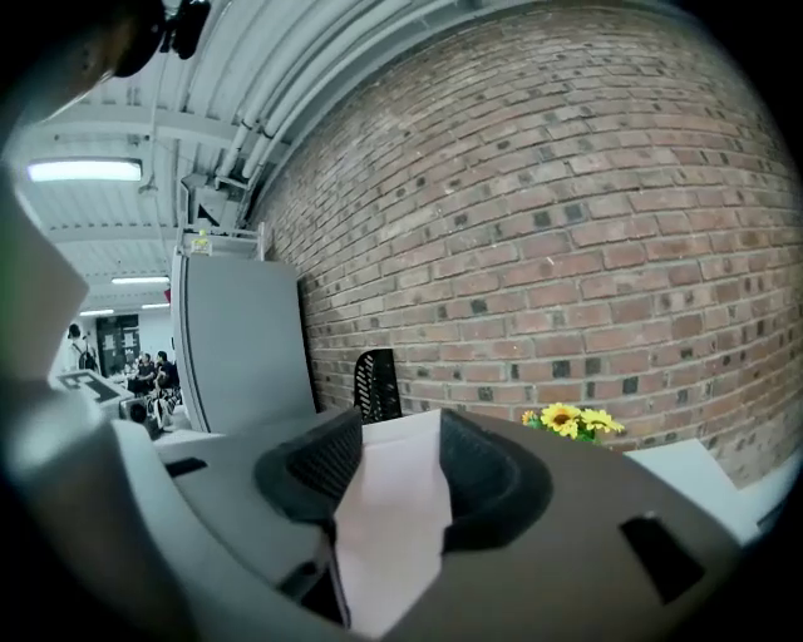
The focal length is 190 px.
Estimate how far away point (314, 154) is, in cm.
85.9
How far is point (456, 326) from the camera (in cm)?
50.2
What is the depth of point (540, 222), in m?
0.356
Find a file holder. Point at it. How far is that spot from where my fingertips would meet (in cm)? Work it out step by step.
Where the fingertips would meet: pixel (389, 407), depth ≈ 10.7 cm
File holder: pixel (378, 383), depth ≈ 63.0 cm
Ahead = object depth - fingertip depth = 63.0 - 10.7 = 52.3 cm
Right of the fingertips ≈ -7.0 cm
Down from the fingertips ≈ 16.8 cm
Straight-line distance = sqrt(ahead^2 + right^2 + down^2) = sqrt(52.3^2 + (-7.0)^2 + 16.8^2) = 55.4 cm
